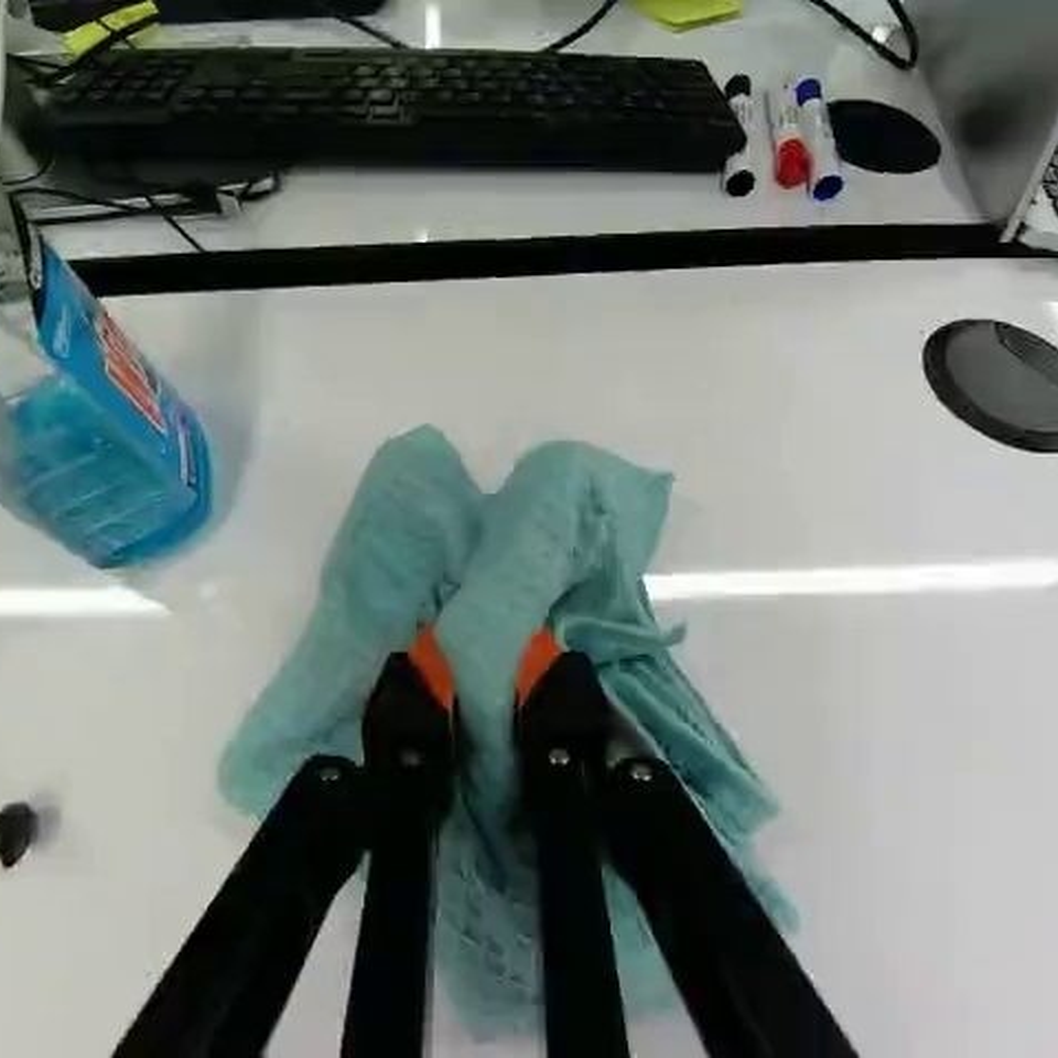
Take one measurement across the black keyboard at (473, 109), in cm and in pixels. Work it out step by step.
Physical size ≈ 41.8 cm
Edges: (49, 105), (732, 112)
Apparent size = √((732 − 49)² + (112 − 105)²) = 683 px
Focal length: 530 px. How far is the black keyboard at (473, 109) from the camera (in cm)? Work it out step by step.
Distance from the camera = focal length × physical size / apparent size = 530 × 41.8 / 683 = 32.4 cm
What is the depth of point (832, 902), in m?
0.175
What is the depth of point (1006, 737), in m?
0.197
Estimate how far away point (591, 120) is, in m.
0.317
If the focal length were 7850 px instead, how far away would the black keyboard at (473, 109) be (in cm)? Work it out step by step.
Distance from the camera = focal length × physical size / apparent size = 7850 × 41.8 / 683 = 480.4 cm
